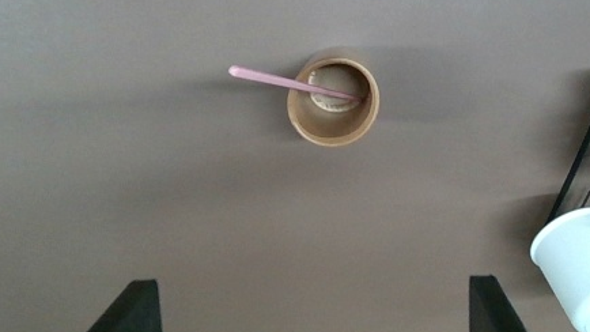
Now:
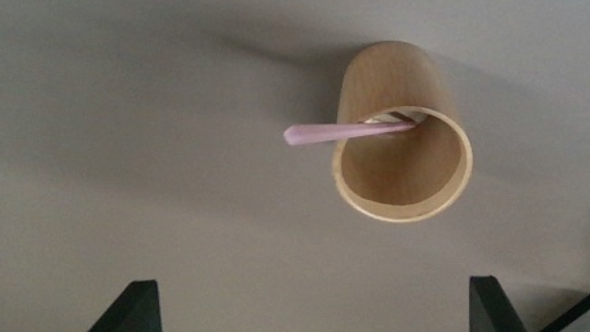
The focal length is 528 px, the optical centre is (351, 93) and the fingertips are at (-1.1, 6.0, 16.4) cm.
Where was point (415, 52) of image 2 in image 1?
[341, 47]
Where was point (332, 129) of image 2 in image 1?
[274, 78]
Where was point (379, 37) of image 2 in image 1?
[317, 48]
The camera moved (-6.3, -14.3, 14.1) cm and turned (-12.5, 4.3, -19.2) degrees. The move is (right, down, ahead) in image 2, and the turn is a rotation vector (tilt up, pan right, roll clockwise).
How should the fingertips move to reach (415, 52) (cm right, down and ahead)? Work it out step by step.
Match in image 1: (341, 47)
Lens distortion: small
Corrected for the turn = (341, 47) rotated by (12.5, -4.3, 19.2) degrees = (337, -79)
Shift in y = -79 - 52 = -131 px
Pixels from centre = -79 - 93 = -172 px
Depth = (focal length × move down - pixels from centre × move ahead) / shift = (528 × (-14.3) - (-172) × 14.1) / (-131) = (-7550.4 - (-2425.2)) / (-131) = -5125.2 / (-131) = 39.1 cm
Right of the camera = (x - centre x) × depth / focal length = (415 - 351) × 39.1 / 528 = 4.7 cm
Down from the camera = (y - centre y) × depth / focal length = (52 - 93) × 39.1 / 528 = -3.0 cm
Offset = (right, down, depth) - fingertips = (4.7, -3.0, 39.1) - (-1.1, 6.0, 16.4) = (5.8, -9.0, 22.7) cm
Between the fingers? no
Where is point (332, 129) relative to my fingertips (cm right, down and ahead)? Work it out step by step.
Match in image 1: (274, 78)
Lens distortion: small
Corrected for the turn = (274, 78) rotated by (12.5, -4.3, 19.2) degrees = (260, -72)
Shift in y = -72 - 129 = -201 px
Pixels from centre = -72 - 93 = -165 px
Depth = (focal length × move down - pixels from centre × move ahead) / shift = (528 × (-14.3) - (-165) × 14.1) / (-201) = (-7550.4 - (-2326.5)) / (-201) = -5223.9 / (-201) = 26.0 cm
Right of the camera = (x - centre x) × depth / focal length = (332 - 351) × 26.0 / 528 = -0.9 cm
Down from the camera = (y - centre y) × depth / focal length = (129 - 93) × 26.0 / 528 = 1.8 cm
Offset = (right, down, depth) - fingertips = (-0.9, 1.8, 26.0) - (-1.1, 6.0, 16.4) = (0.2, -4.2, 9.6) cm
Between the fingers? no
